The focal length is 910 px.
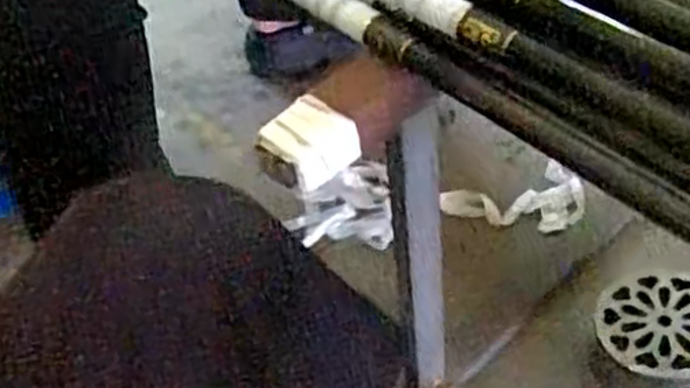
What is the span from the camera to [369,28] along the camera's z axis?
1.558ft

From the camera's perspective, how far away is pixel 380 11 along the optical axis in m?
0.477

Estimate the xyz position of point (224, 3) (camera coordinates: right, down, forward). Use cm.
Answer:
(-18.4, -29.5, 143.7)

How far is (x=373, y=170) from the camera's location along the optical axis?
1.110 metres

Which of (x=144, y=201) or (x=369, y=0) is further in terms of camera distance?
(x=144, y=201)

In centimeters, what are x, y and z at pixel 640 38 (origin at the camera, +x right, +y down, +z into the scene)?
(13.4, -7.1, 40.7)

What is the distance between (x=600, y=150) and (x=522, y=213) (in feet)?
2.175

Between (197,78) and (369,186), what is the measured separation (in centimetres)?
34.4

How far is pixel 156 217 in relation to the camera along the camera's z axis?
89.0 centimetres

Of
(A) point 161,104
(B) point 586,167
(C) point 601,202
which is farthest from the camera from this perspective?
(A) point 161,104

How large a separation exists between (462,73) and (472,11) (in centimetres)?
3.0

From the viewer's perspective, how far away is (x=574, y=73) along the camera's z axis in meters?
0.415

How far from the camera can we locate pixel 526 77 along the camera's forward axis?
42.8 centimetres

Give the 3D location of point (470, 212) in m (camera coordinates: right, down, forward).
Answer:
(0.148, 0.022, 1.059)

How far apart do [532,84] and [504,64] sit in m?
0.016

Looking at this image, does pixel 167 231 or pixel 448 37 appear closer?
pixel 448 37

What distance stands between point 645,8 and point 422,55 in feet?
0.360

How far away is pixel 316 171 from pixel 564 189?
0.674 metres

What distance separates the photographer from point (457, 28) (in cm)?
44.4

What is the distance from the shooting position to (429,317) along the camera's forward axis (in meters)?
0.755

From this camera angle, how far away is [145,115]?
873 mm

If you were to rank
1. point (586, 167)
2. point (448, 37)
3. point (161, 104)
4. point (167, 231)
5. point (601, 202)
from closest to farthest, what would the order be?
point (586, 167) < point (448, 37) < point (167, 231) < point (601, 202) < point (161, 104)

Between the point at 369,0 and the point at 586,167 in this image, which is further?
the point at 369,0
